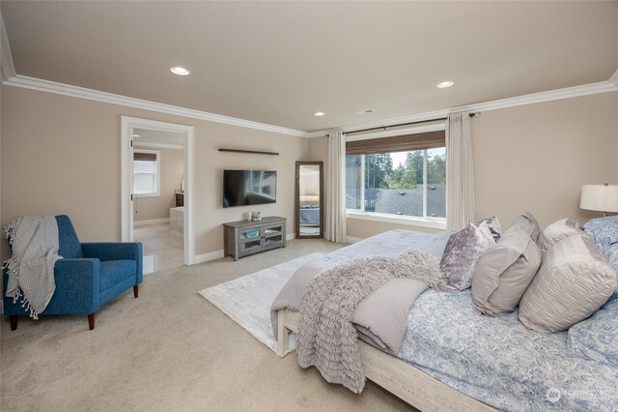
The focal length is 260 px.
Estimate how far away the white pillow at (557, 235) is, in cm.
169.9
